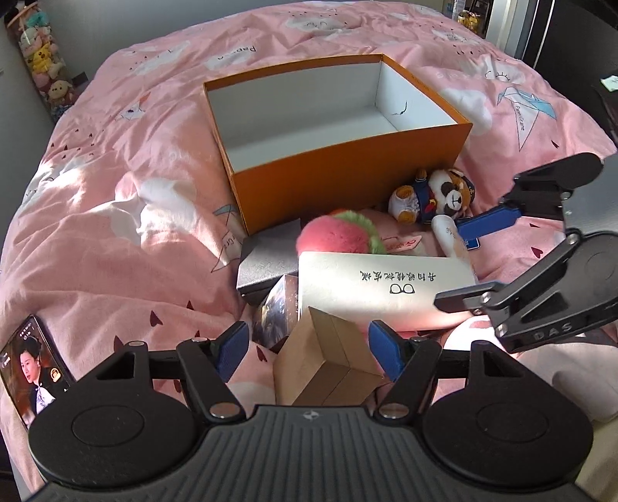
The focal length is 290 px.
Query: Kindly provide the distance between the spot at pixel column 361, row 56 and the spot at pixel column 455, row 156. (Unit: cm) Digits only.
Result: 22.7
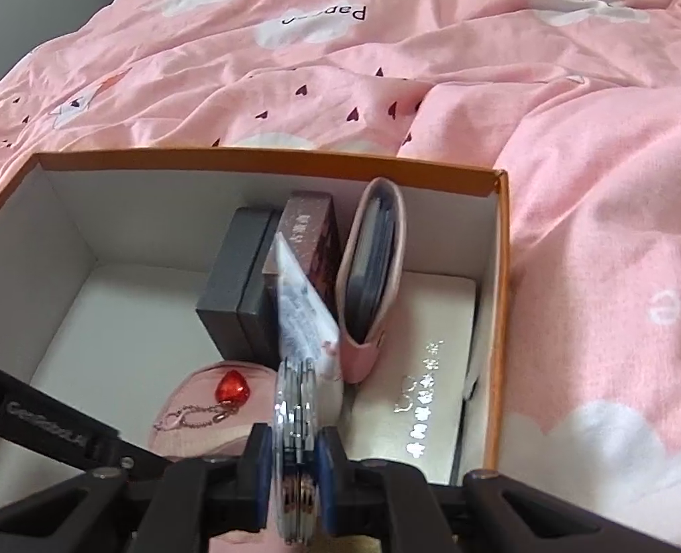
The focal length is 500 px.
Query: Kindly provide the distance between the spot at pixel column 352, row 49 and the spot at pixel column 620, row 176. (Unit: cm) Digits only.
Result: 37.5
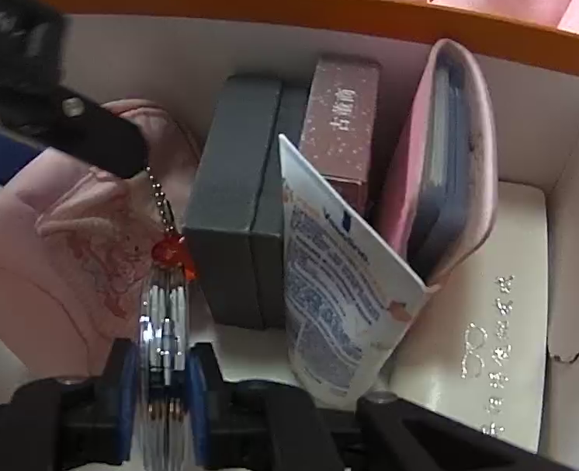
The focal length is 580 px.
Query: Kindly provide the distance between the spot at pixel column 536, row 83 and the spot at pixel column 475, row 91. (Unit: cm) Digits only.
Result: 3.7
